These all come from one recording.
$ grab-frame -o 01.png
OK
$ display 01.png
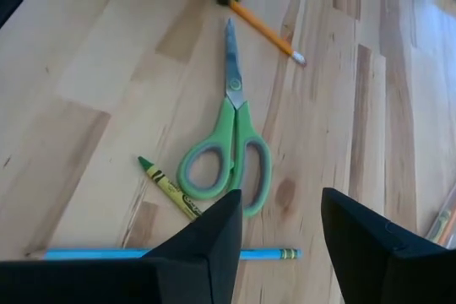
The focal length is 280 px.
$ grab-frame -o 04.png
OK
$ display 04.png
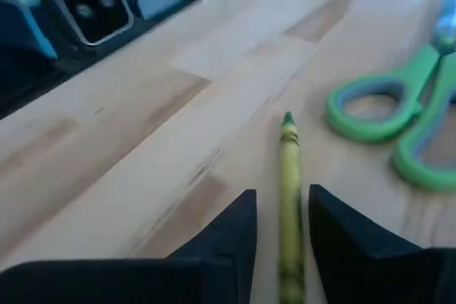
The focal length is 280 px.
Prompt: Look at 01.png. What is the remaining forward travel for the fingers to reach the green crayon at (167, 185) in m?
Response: 0.08m

